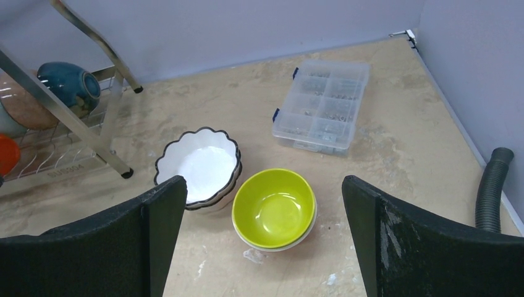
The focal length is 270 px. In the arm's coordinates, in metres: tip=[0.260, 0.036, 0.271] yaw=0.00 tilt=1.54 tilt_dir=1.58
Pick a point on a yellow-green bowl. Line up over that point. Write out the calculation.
Yellow-green bowl: at (274, 203)
Where the gripper would land: (306, 282)
Gap right in the image ≈ -0.038 m
Gap up in the image ≈ 0.106 m
Image right, in the arm's axes = (cos(yaw), sin(yaw)) = (cos(0.00), sin(0.00)) = (1.000, 0.000)
Image up, in the arm's axes = (-sin(yaw), cos(yaw)) = (0.000, 1.000)
Move = gap right * image right + gap up * image up = -0.038 * (1.000, 0.000) + 0.106 * (0.000, 1.000) = (-0.038, 0.106) m
New position = tip + move = (0.260, 0.036) + (-0.038, 0.106) = (0.222, 0.142) m
Length of the move = sqrt((-0.038)^2 + 0.106^2) = 0.113 m
Already lined up (within 0.02 m)? 0.113 >= 0.02, so no
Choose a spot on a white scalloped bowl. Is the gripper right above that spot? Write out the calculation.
White scalloped bowl: at (201, 157)
Where the gripper would land: (306, 282)
Gap right in the image ≈ -0.165 m
Gap up in the image ≈ 0.201 m
Image right, in the arm's axes = (cos(yaw), sin(yaw)) = (cos(0.00), sin(0.00)) = (1.000, 0.000)
Image up, in the arm's axes = (-sin(yaw), cos(yaw)) = (0.000, 1.000)
Move = gap right * image right + gap up * image up = -0.165 * (1.000, 0.000) + 0.201 * (0.000, 1.000) = (-0.165, 0.201) m
New position = tip + move = (0.260, 0.036) + (-0.165, 0.201) = (0.095, 0.237) m
Length of the move = sqrt((-0.165)^2 + 0.201^2) = 0.260 m
Lined up (within 0.02 m)? 0.260 >= 0.02, so no
